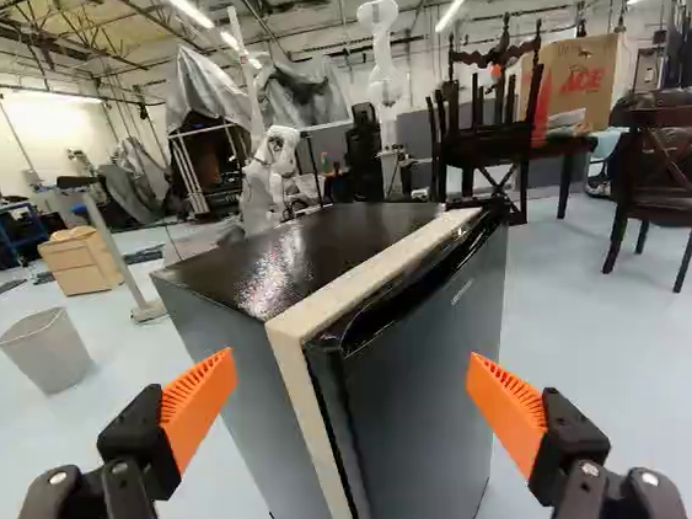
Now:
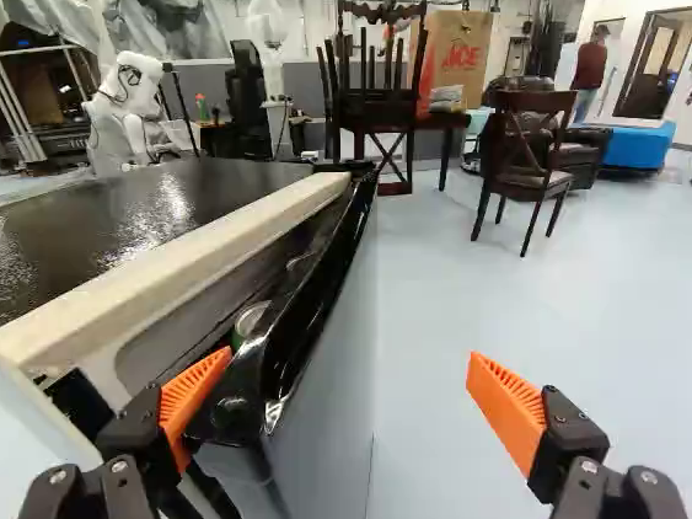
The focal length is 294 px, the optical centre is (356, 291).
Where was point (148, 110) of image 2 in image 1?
[286, 168]
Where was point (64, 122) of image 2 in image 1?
[222, 182]
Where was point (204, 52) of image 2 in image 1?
[328, 117]
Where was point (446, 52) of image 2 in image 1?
[564, 79]
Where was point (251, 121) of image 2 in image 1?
[364, 169]
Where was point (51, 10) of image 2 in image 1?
[217, 99]
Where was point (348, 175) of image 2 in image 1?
[480, 209]
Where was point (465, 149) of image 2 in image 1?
[589, 173]
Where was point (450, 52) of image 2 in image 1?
[568, 78]
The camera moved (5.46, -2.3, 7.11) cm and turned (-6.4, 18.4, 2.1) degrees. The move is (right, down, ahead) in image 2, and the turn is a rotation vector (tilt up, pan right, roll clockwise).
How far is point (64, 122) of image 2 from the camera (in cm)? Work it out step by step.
Match in image 1: (222, 182)
Lens distortion: too large to triangulate
Depth ≈ 411.4 cm
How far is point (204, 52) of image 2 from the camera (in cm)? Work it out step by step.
Match in image 1: (328, 117)
Lens distortion: small
With the camera's turn undone = (328, 117) rotated by (6.4, -18.4, -2.1) degrees = (211, 52)
Parallax in x = 211 − 204 = 7 px, too small to triangulate
Depth ≈ 315.2 cm
